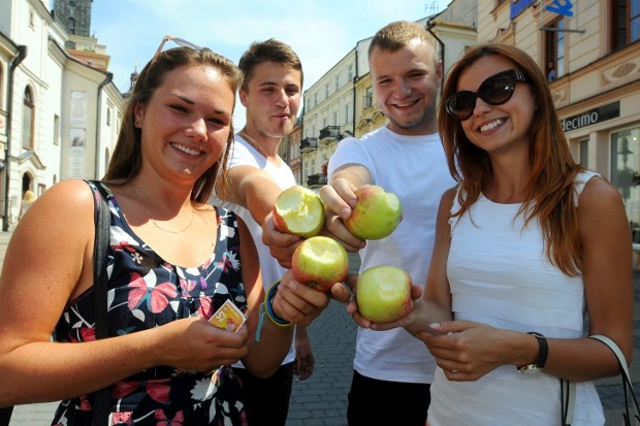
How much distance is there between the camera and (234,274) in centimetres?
177

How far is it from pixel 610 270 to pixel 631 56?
12.6 metres

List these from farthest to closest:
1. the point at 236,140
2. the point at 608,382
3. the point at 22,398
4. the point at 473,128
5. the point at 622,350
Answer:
the point at 608,382 > the point at 236,140 > the point at 473,128 > the point at 622,350 > the point at 22,398

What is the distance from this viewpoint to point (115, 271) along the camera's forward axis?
1.47 m

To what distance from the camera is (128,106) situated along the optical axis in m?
1.84

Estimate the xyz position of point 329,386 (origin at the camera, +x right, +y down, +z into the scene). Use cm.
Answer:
(11, 196, 504)

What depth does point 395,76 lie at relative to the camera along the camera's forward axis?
245 cm

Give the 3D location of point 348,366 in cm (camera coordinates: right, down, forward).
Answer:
(36, 195, 568)

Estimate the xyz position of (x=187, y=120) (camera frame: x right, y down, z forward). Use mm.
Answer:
(-510, -357, 1715)

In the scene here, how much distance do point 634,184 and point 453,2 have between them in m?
19.3

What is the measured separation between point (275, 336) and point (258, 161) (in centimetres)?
113

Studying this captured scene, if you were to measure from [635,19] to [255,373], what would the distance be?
45.4 feet

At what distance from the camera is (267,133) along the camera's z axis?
2.70 metres

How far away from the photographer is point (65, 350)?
1332mm

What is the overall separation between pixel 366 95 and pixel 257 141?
3489 cm

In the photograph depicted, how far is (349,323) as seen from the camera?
777 cm

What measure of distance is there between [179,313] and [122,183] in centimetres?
60

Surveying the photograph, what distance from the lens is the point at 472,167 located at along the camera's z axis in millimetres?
2073

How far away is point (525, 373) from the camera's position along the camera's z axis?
162 centimetres

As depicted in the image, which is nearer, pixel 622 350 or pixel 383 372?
pixel 622 350

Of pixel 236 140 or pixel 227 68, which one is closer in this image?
pixel 227 68

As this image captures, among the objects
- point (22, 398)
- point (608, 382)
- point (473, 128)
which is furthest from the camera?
point (608, 382)

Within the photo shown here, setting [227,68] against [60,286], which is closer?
[60,286]
